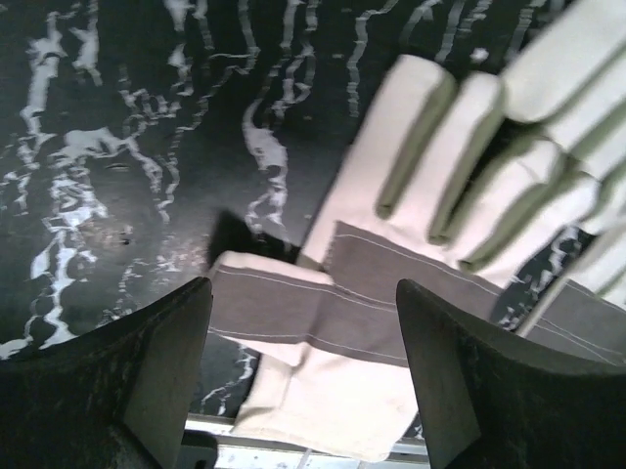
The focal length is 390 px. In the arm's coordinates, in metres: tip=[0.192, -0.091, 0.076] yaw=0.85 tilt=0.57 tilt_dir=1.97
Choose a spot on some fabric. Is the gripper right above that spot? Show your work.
Fabric: at (570, 53)
Where the gripper would land: (272, 229)
Offset right in the picture ~ 0.154 m
Offset up in the picture ~ 0.090 m
Picture right, in the arm's axes = (cos(yaw), sin(yaw)) = (cos(0.85), sin(0.85)) = (0.660, 0.751)
Picture up, in the arm's axes = (-sin(yaw), cos(yaw)) = (-0.751, 0.660)
Move = offset right * picture right + offset up * picture up = 0.154 * (0.660, 0.751) + 0.090 * (-0.751, 0.660) = (0.034, 0.175) m
Goal = tip + move = (0.192, -0.091) + (0.034, 0.175) = (0.226, 0.084) m
Length of the move = sqrt(0.034**2 + 0.175**2) = 0.178 m
Lined up (within 0.02 m)? 0.178 >= 0.02, so no
